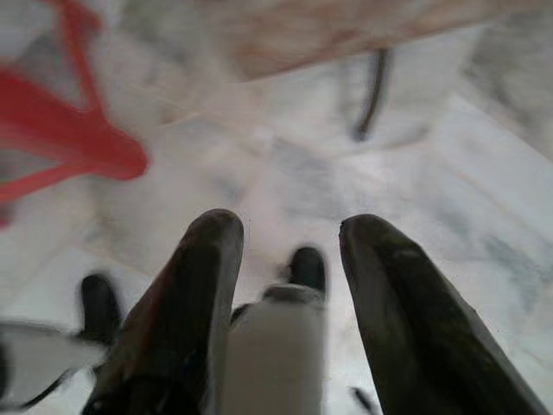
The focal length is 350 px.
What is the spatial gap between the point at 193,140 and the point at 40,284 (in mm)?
395

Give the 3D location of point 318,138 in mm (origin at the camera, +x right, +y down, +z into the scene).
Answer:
(83, -121, 638)

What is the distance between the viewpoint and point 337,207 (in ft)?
2.08

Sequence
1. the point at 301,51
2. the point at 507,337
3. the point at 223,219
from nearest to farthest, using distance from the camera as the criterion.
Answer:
the point at 223,219
the point at 301,51
the point at 507,337

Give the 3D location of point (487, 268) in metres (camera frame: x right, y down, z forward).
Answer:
(0.388, 0.117, 0.617)

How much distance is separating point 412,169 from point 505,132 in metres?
0.18

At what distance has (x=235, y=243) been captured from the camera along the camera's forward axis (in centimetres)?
9.5

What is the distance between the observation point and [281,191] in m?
0.64

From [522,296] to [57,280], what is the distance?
854mm

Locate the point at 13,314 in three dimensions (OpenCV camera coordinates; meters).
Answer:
(-0.486, 0.206, 0.643)

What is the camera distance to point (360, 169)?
0.63m

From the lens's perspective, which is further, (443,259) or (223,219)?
(443,259)

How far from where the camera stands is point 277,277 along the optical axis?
2.075 feet

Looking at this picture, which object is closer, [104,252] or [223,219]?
[223,219]

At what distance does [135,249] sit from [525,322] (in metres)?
0.72

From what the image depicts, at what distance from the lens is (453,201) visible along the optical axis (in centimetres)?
62.4

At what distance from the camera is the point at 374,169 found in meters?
0.63

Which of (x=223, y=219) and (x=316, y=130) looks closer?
(x=223, y=219)

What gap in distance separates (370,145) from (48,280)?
0.65 meters

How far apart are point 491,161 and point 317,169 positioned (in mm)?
318

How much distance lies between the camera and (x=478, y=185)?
623mm

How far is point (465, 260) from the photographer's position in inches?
24.37

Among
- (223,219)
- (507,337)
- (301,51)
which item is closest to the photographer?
(223,219)
